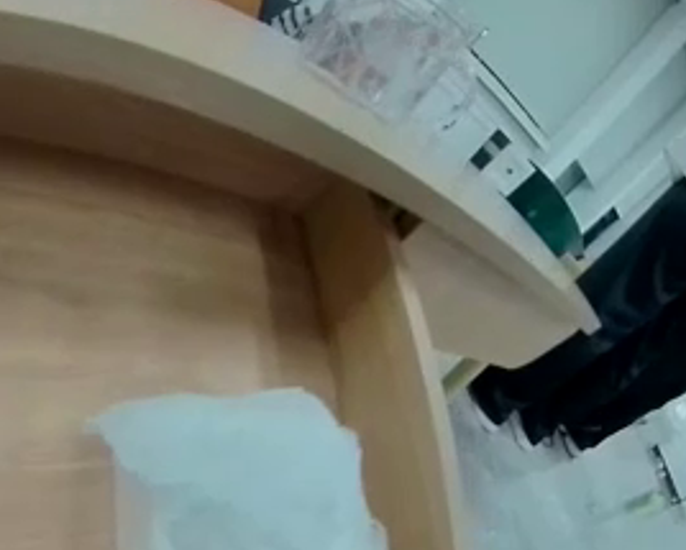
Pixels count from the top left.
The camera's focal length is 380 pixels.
Operator: Is the camera more than 60 centimetres away from the spot at pixel [559, 303]? True or false?
Robot: false
Operator: Point to a packet, then give the depth in centimeters. If it isn't there, say 'null'.
Robot: [236, 489], 10 centimetres
Operator: From the camera, how far is the spot at pixel [431, 395]? (in centimeters) A rough figure will do. Number only.
Robot: 20
